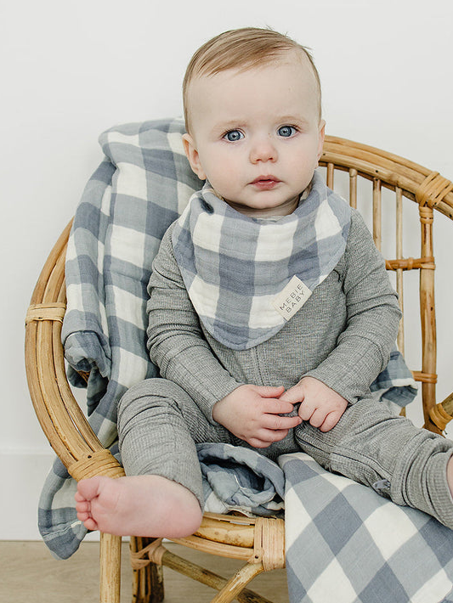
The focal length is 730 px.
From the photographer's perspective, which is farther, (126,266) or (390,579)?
(126,266)

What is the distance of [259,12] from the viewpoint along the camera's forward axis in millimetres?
1246

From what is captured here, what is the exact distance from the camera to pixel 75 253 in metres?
1.02

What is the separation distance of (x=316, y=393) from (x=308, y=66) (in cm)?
43

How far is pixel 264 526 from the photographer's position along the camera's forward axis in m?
0.79

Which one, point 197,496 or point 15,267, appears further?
point 15,267

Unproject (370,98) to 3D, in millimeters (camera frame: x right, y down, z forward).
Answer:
(254, -358, 1269)

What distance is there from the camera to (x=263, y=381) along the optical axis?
99 cm

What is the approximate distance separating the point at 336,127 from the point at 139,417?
2.22 feet

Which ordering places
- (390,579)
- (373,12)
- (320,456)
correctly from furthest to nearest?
(373,12) → (320,456) → (390,579)

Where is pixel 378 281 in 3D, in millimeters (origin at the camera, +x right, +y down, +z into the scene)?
(213, -28, 1013)

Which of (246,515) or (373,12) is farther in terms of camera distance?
(373,12)

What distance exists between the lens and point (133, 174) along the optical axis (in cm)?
110

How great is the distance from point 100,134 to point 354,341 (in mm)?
542

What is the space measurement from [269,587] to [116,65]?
3.16 feet

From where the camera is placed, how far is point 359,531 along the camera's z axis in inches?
30.8

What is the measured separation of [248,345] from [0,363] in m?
0.63

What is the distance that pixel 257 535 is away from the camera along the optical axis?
2.56ft

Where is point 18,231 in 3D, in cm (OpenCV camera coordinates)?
(-38, -13, 136)

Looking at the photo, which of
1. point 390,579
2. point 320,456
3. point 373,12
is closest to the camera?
point 390,579

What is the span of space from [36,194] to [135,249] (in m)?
0.36

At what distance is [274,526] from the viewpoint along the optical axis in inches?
31.1

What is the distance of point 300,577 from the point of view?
774 millimetres
